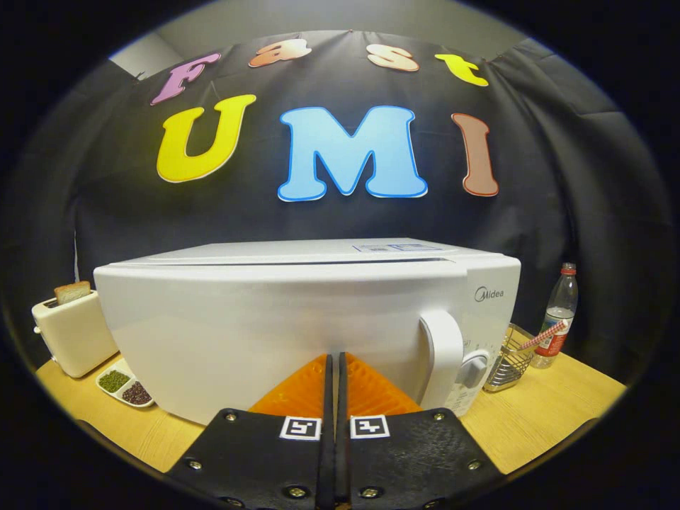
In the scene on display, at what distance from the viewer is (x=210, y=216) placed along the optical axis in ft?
1.659

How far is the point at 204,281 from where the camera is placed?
4.94 inches

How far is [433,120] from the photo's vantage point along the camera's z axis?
49.1 cm

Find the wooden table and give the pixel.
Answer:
(537, 418)

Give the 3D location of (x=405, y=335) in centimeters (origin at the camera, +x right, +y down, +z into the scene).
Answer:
(4.2, 5.9, 13.7)

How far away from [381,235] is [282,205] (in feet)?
0.783

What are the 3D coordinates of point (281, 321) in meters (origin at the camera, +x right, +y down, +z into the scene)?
(-0.035, 0.045, 0.130)

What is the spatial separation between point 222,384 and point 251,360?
45mm

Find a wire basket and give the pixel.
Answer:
(510, 361)

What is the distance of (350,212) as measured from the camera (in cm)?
51.4

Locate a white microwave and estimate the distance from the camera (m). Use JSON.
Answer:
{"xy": [303, 311], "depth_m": 0.130}

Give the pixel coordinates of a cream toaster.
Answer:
(73, 332)

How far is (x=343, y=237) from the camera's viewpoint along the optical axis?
1.705ft

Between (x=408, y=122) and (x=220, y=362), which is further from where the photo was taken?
(x=408, y=122)

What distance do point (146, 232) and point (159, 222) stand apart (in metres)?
0.059

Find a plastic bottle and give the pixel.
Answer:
[556, 314]

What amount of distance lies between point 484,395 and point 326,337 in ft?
0.993

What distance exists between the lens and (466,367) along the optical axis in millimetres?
157

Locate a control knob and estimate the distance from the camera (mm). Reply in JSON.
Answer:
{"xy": [474, 367], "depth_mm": 153}

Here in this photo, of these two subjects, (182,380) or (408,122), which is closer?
(182,380)

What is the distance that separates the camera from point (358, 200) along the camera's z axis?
0.511 metres

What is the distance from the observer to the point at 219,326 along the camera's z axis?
12.9cm
